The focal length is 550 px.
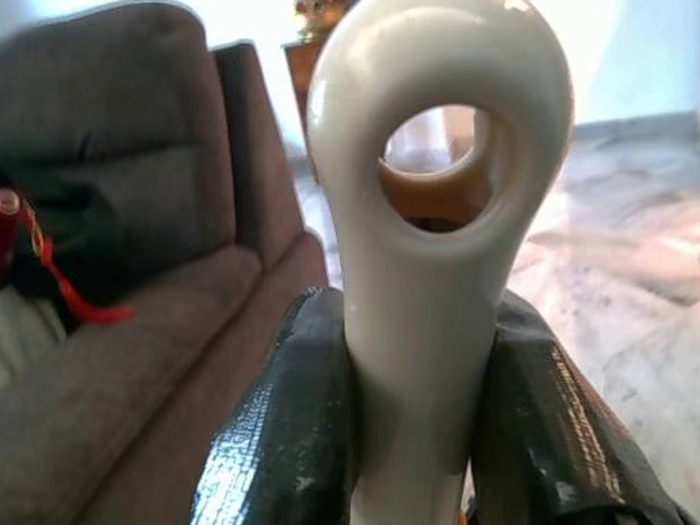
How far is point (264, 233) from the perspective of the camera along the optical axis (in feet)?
3.275

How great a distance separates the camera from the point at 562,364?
0.228 ft

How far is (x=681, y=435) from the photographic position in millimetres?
1033

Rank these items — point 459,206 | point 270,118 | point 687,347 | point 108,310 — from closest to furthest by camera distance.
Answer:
point 459,206 → point 108,310 → point 270,118 → point 687,347

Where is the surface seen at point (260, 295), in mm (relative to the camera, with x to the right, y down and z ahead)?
(-150, 58, 937)

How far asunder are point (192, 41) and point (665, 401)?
1.142 meters

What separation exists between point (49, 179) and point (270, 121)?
1.249ft

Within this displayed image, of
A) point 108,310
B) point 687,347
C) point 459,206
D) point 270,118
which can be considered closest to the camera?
point 459,206

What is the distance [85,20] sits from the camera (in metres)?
0.896

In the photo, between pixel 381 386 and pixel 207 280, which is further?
pixel 207 280

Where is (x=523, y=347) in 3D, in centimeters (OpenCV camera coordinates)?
(2.3, 1.1, 7.3)

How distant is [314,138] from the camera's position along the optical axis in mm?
63

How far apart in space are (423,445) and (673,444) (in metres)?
1.165

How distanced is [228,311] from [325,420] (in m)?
0.812

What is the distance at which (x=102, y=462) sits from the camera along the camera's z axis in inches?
22.93

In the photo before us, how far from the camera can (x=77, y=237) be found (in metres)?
0.811

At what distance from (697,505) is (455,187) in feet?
3.574

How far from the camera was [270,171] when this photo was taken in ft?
3.370

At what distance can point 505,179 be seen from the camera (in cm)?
6.2

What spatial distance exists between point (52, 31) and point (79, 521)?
75.1 cm

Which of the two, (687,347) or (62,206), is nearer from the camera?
(62,206)

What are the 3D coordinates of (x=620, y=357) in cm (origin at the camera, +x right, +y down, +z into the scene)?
(64.2, 22.7, 127.3)

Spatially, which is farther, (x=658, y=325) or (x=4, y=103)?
(x=658, y=325)
